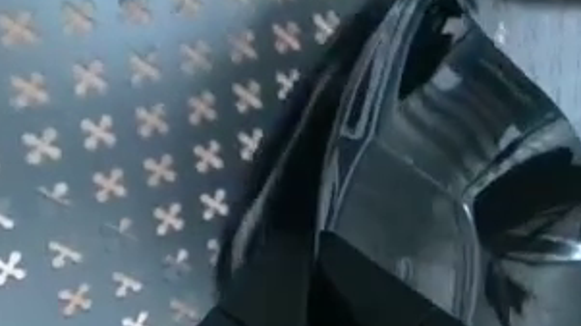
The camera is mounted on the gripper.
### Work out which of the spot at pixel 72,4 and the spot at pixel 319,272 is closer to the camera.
The spot at pixel 319,272

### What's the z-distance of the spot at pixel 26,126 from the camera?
11.3 centimetres

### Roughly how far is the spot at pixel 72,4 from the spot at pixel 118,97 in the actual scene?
1.9 centimetres

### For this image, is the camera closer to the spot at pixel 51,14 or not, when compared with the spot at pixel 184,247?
Yes

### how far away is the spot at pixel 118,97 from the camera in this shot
12.1 centimetres

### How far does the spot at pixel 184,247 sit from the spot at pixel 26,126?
4.3 centimetres

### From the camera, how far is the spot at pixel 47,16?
11.1 centimetres

